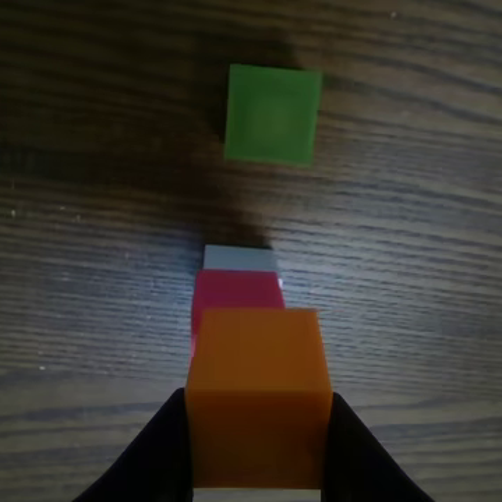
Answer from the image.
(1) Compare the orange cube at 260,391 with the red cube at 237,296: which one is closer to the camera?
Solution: the orange cube
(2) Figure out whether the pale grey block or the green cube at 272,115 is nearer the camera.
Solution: the green cube
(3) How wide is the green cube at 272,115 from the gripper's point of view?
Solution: 2.5cm
